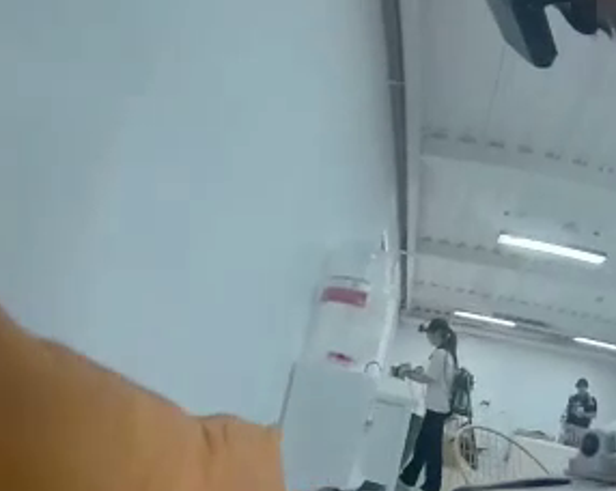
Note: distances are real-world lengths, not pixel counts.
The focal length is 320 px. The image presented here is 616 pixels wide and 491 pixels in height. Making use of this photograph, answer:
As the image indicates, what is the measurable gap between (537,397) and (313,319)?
20.061 ft

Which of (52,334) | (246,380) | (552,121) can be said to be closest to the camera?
(52,334)

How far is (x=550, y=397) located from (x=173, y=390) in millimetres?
6832

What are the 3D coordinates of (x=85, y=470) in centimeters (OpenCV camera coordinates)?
(-20.6, 18.5, 21.3)

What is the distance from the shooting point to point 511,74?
1.929 m

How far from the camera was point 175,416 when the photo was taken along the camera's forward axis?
1.130 ft

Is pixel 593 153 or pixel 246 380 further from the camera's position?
pixel 593 153

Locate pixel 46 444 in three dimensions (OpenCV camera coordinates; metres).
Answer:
(-0.221, 0.147, 0.194)

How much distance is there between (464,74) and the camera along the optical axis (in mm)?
2073

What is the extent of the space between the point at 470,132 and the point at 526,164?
1.698 ft

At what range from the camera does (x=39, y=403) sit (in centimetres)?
20.3

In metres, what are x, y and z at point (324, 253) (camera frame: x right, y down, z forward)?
(0.064, 0.029, 1.321)

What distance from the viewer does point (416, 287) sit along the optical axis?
18.346 feet

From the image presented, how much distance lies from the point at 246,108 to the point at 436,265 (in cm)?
439.2

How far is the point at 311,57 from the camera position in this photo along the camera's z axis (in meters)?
1.046

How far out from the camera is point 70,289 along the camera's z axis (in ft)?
1.196

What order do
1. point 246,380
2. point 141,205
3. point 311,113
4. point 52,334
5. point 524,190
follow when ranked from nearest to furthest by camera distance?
point 52,334 → point 141,205 → point 246,380 → point 311,113 → point 524,190

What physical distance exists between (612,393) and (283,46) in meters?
7.611

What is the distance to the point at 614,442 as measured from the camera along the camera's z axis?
15.6cm

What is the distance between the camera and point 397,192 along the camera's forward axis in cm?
325.4

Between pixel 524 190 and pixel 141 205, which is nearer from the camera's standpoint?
pixel 141 205

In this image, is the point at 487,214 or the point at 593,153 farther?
the point at 487,214

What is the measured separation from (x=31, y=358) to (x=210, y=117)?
0.539 meters
